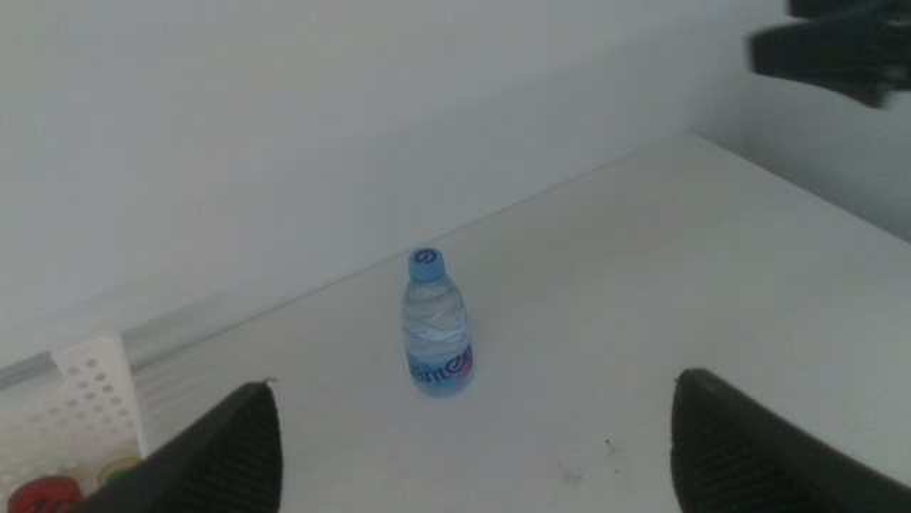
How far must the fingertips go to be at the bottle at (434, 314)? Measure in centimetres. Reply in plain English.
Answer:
The bottle at (434, 314) sits 44.8 centimetres from the gripper's fingertips.
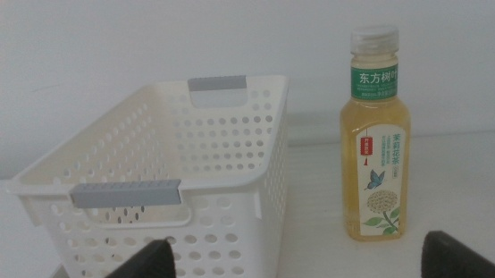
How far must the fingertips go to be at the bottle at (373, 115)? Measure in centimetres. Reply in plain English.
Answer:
The bottle at (373, 115) sits 25.2 centimetres from the gripper's fingertips.
